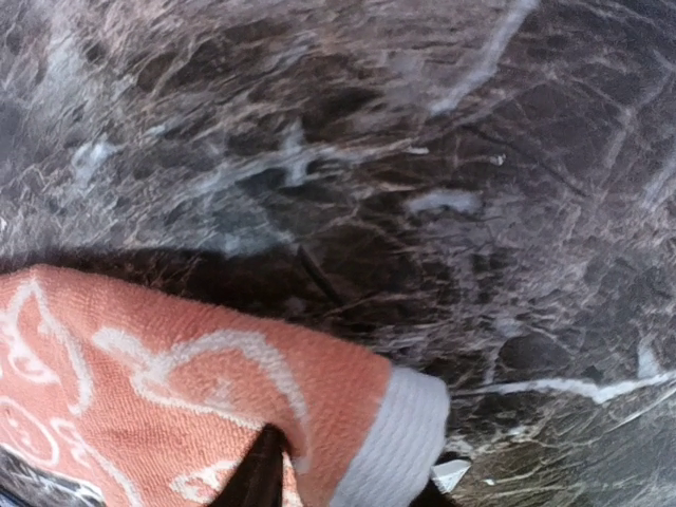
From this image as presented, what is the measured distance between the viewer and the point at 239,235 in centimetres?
8.0

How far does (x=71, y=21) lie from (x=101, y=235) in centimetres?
6.1

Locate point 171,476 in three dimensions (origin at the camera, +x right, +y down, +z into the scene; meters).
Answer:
(-0.054, 0.076, 0.100)

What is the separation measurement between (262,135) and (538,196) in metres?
0.059

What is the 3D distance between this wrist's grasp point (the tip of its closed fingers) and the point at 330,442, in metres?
0.033

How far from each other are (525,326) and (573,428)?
4.9 centimetres

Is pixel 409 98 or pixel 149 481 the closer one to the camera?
pixel 409 98

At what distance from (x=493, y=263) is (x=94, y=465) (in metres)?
0.153

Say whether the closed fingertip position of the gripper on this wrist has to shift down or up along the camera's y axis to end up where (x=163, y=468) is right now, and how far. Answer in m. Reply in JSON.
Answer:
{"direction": "down", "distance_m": 0.020}

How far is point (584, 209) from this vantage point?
66mm

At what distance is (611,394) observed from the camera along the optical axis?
0.082 m

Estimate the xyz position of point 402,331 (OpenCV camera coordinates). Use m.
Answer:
(0.018, 0.018, 0.083)

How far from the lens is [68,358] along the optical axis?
0.088 meters

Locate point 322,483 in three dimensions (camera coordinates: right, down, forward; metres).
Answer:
(-0.001, 0.046, 0.063)

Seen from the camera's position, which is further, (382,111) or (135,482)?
(135,482)

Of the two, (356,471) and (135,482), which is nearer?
(356,471)

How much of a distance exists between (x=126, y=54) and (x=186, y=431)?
0.103m

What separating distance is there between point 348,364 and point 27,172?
4.27 inches

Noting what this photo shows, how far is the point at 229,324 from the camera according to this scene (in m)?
0.075

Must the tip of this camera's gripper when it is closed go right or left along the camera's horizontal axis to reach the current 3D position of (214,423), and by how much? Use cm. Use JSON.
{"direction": "left", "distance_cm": 3.2}

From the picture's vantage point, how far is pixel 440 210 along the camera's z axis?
0.235ft

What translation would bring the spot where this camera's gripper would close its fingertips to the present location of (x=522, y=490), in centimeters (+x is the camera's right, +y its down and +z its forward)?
(7.2, 3.6, 0.8)

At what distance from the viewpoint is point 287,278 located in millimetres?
82

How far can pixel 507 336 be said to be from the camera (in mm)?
80

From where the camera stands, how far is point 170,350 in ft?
0.246
